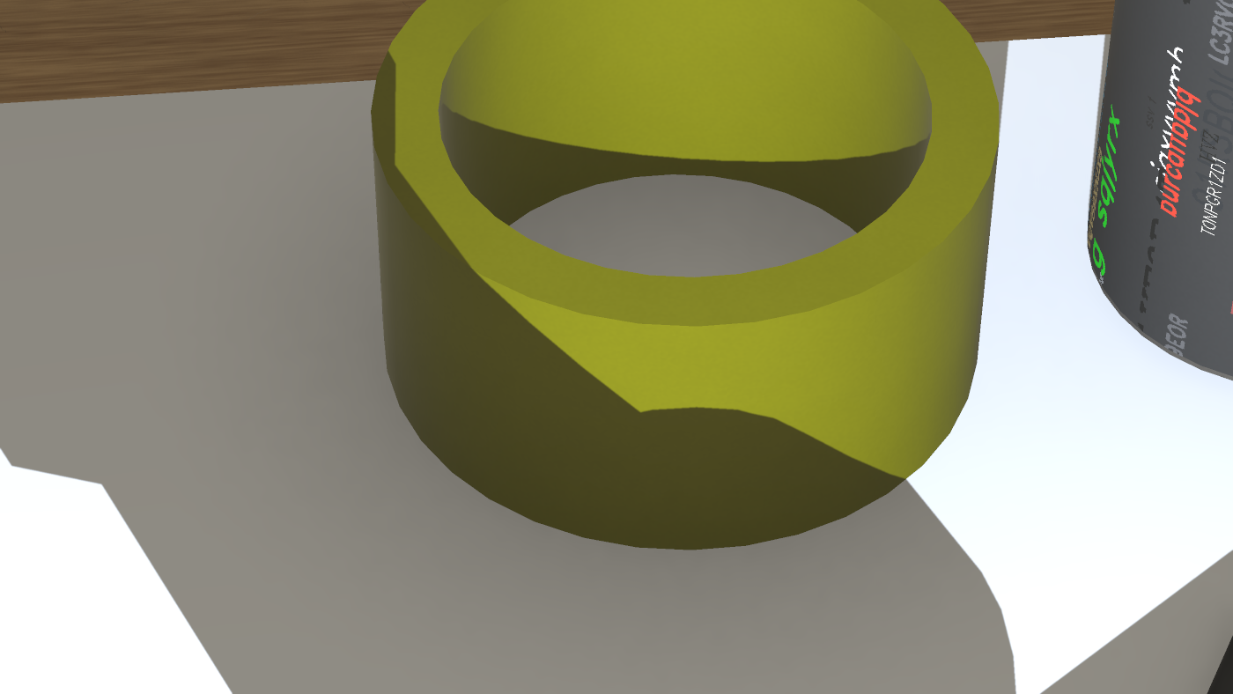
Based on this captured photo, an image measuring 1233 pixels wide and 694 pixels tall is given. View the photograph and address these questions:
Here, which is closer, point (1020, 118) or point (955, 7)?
point (1020, 118)

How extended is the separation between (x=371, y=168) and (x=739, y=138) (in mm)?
63

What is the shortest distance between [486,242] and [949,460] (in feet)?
0.284

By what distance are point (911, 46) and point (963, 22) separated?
1132mm

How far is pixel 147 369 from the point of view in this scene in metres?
0.600

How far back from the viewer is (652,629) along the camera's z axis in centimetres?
56.1

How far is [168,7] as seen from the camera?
171.2 centimetres

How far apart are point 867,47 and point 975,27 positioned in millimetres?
1119

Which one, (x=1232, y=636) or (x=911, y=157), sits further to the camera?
(x=911, y=157)

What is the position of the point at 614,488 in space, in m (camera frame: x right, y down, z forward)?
(0.000, 0.021, 0.565)

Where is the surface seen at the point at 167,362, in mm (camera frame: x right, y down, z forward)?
(-72, 2, 601)

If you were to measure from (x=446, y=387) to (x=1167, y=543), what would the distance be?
0.114 metres

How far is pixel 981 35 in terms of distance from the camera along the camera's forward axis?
169.9cm

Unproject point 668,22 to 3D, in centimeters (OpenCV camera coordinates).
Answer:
(0.9, -5.3, 61.0)

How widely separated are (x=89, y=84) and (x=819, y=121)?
43.11 inches

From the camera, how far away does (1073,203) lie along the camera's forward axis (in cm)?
62.9

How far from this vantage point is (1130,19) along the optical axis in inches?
22.48

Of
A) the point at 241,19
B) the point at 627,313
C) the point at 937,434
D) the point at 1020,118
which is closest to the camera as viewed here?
the point at 627,313

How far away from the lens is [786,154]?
62.5 centimetres

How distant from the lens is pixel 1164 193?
1.897 ft

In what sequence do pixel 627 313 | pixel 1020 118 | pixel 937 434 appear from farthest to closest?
pixel 1020 118 > pixel 937 434 > pixel 627 313

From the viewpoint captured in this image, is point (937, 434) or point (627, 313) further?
point (937, 434)

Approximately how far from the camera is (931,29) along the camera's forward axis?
0.587 meters
